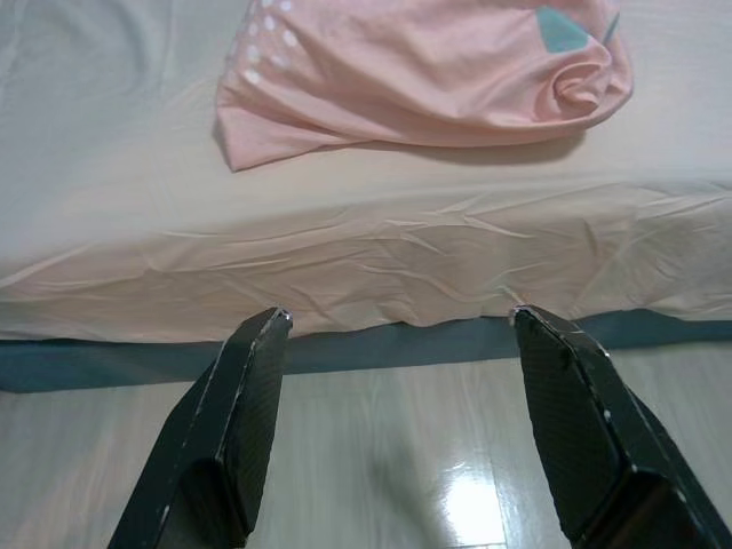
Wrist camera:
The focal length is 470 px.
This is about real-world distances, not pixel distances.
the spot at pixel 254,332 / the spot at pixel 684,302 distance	63.7 centimetres
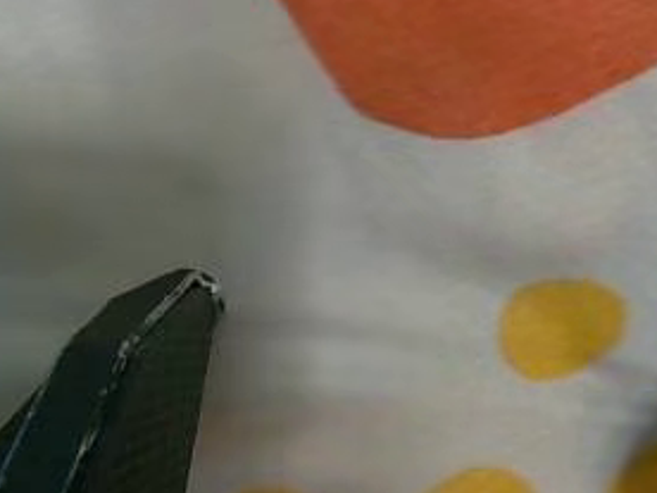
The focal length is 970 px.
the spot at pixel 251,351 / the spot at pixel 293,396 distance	0.8 centimetres
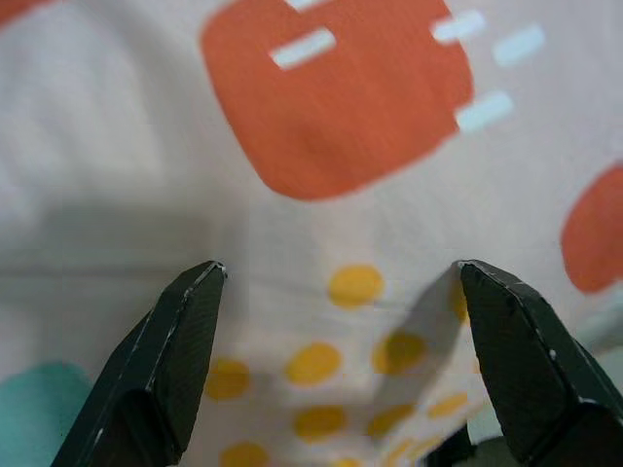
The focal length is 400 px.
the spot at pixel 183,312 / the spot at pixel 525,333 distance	6.8 centimetres
